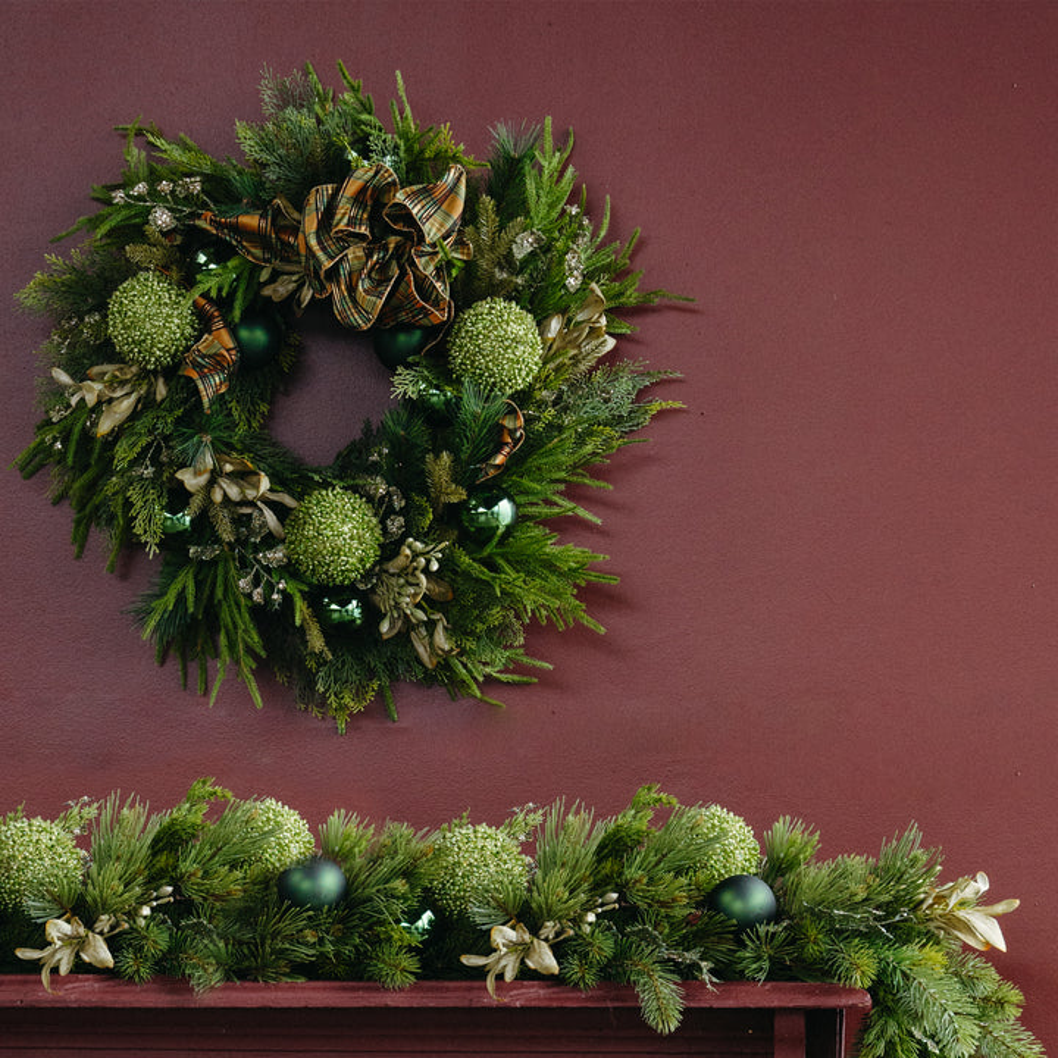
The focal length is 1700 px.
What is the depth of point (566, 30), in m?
2.136
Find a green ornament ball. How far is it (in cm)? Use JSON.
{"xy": [152, 321], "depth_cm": 193.6}
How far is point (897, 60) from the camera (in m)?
2.142
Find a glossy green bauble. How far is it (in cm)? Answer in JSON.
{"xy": [313, 883], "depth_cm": 172.0}
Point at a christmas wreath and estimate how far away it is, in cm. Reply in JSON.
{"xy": [394, 485], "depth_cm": 197.4}
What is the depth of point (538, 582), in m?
1.951
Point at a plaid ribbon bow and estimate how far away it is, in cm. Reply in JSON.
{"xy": [363, 246], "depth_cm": 194.6}
